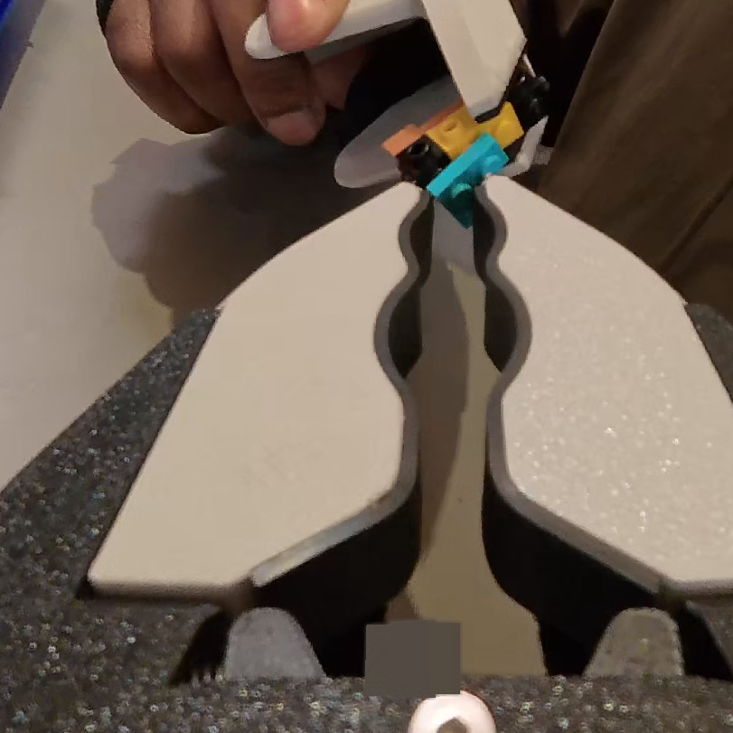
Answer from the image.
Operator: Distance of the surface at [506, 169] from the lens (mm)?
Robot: 141
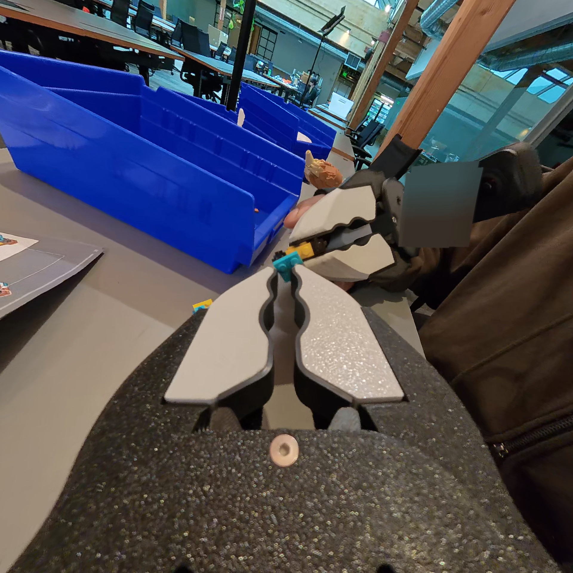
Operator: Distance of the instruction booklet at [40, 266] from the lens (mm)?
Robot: 186
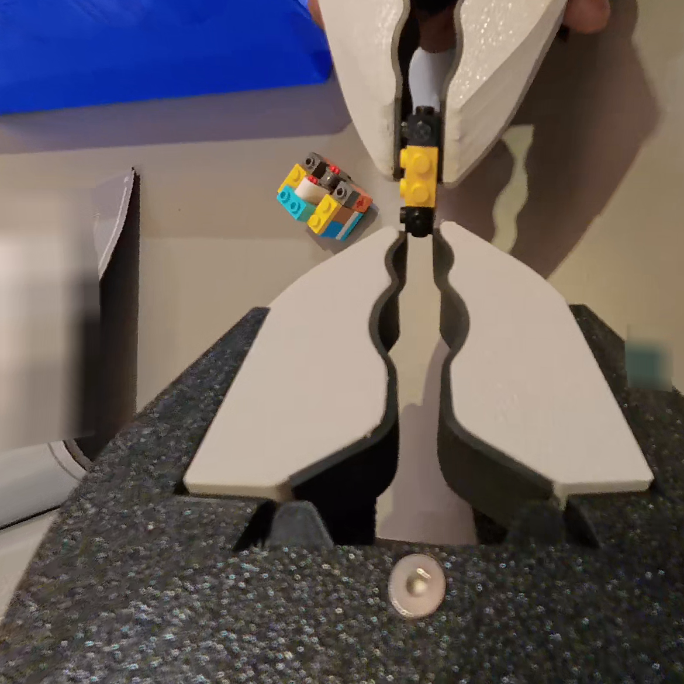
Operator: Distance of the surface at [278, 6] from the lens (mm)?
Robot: 185
